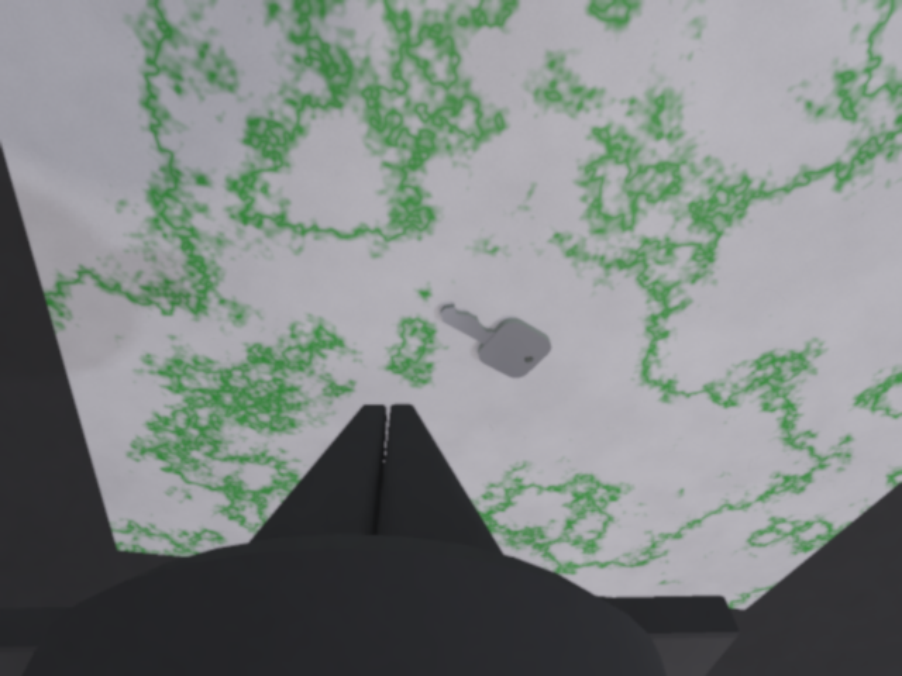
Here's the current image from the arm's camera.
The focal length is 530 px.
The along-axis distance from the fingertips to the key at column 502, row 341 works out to 90 millimetres.
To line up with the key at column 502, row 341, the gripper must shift right.
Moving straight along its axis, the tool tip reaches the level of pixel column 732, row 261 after 93 millimetres.
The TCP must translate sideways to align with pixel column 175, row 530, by 146 millimetres left.
